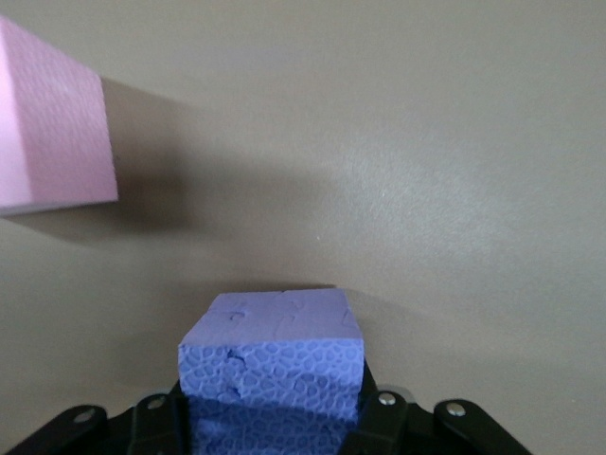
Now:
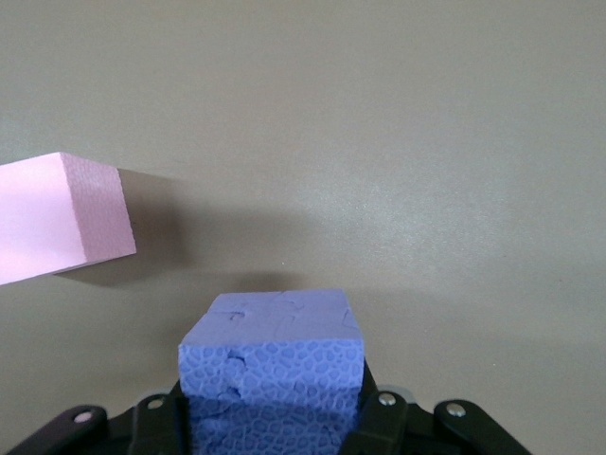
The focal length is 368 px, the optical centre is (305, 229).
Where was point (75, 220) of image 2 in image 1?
[17, 133]
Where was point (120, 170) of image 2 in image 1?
[105, 79]
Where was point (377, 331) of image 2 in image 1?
[430, 341]
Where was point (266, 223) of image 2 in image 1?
[302, 179]
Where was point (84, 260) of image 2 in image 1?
[30, 199]
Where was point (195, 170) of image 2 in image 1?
[211, 93]
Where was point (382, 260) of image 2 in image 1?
[451, 248]
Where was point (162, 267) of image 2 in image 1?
[151, 224]
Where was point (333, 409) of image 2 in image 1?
moved
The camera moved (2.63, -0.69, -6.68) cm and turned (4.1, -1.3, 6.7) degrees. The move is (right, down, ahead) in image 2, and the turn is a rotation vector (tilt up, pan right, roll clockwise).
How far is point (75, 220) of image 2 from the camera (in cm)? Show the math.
Same point in image 1: (17, 133)
Lens distortion: small
Corrected for the turn = (17, 133) rotated by (-4.1, 1.3, -6.7) degrees = (26, 195)
Parallax in x = 26 − 75 = -49 px
Pixels from centre = 26 − 305 = -279 px
Depth = (focal length × move right − pixels from centre × move ahead) ÷ parallax = (368 × 2.63 − (-279) × (-6.68)) ÷ (-49) = (967.84 − 1863.72) ÷ (-49) = -895.88 ÷ (-49) = 18.3 cm
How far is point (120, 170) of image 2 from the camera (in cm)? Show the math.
Same point in image 1: (105, 79)
Lens distortion: small
Corrected for the turn = (105, 79) rotated by (-4.1, 1.3, -6.7) degrees = (106, 133)
Parallax in y = 133 − 170 = -37 px
Pixels from centre = 133 − 229 = -96 px
Depth = (focal length × move down − pixels from centre × move ahead) ÷ parallax = (368 × (-0.69) − (-96) × (-6.68)) ÷ (-37) = (-253.92 − 641.28) ÷ (-37) = -895.2 ÷ (-37) = 24.2 cm
